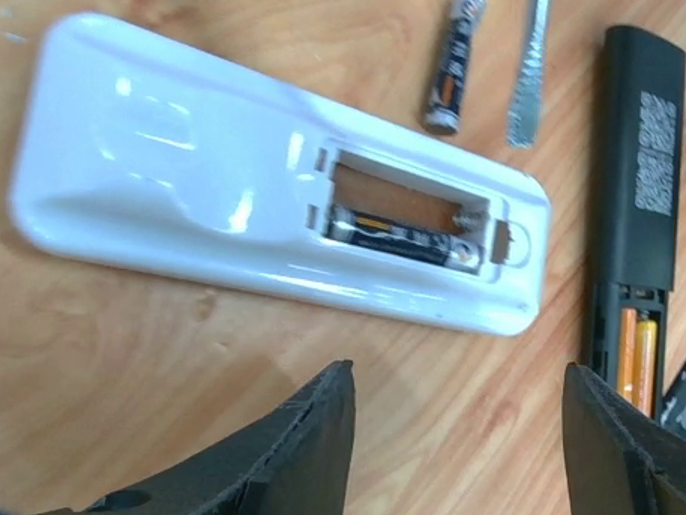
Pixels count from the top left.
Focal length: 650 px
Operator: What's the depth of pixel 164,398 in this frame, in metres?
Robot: 0.156 metres
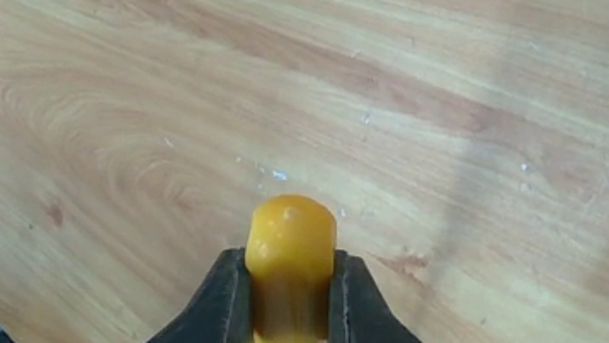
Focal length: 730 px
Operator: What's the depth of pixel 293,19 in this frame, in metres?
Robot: 0.316 metres
